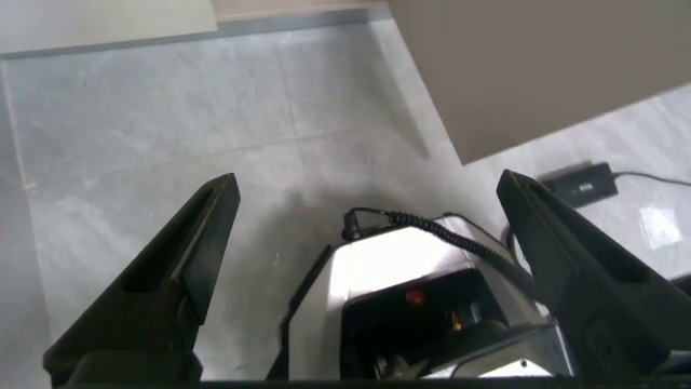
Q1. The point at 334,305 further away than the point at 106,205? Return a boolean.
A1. false

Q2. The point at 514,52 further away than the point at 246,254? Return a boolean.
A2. false

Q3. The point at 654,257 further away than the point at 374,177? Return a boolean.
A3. true

